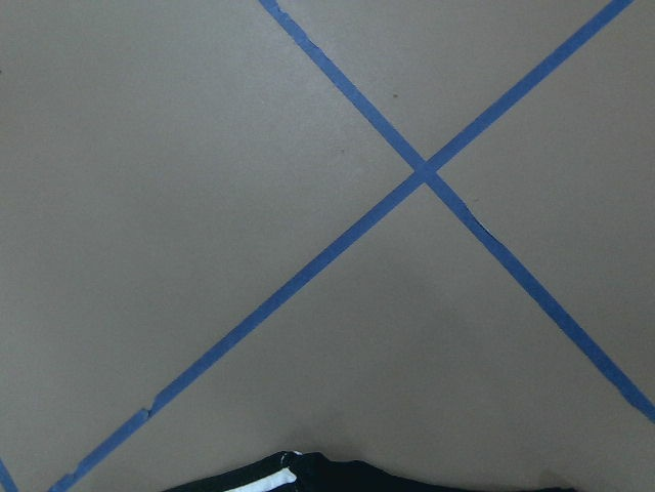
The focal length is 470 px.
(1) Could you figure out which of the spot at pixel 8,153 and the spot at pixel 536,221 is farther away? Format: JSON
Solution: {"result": "spot at pixel 8,153"}
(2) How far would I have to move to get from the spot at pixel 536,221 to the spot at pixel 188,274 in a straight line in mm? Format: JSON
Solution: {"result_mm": 249}
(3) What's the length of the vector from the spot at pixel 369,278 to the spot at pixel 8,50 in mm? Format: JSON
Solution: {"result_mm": 383}
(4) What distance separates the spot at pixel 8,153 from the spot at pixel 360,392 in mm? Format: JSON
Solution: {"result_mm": 356}
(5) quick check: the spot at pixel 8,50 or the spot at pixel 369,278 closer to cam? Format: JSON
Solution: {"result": "spot at pixel 369,278"}
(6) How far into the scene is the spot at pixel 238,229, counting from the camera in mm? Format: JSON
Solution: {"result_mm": 352}
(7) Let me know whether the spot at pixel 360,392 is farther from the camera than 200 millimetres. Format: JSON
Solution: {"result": true}
